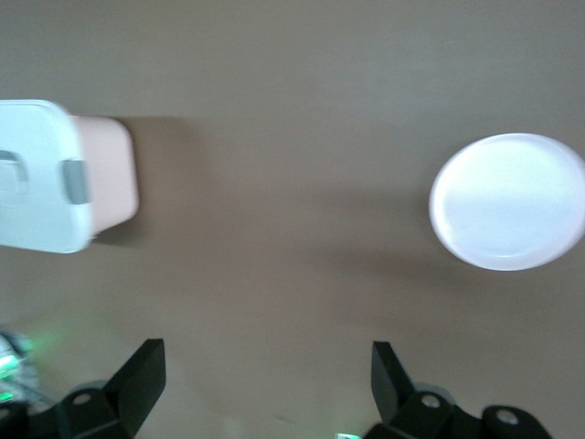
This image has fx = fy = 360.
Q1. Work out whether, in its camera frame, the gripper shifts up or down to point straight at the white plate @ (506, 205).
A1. Up

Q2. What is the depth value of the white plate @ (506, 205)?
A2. 0.475 m

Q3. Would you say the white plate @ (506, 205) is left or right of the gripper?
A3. Right

